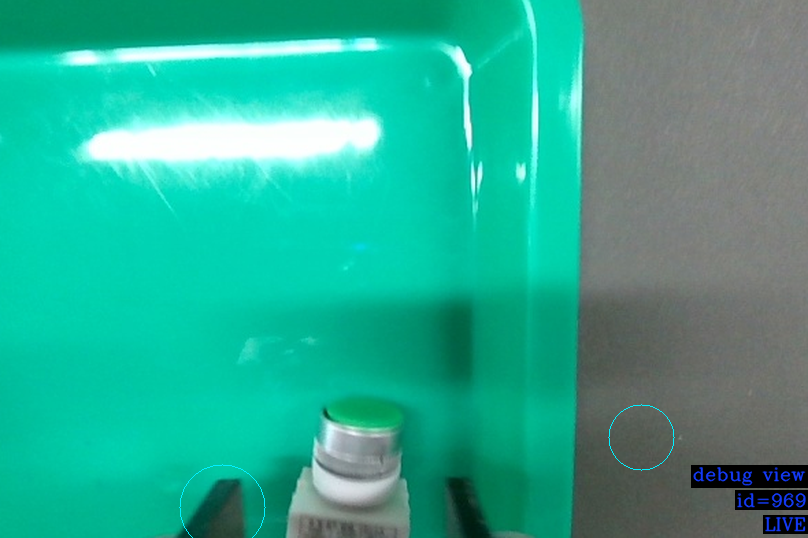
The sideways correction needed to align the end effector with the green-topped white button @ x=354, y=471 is 0.003 m right.
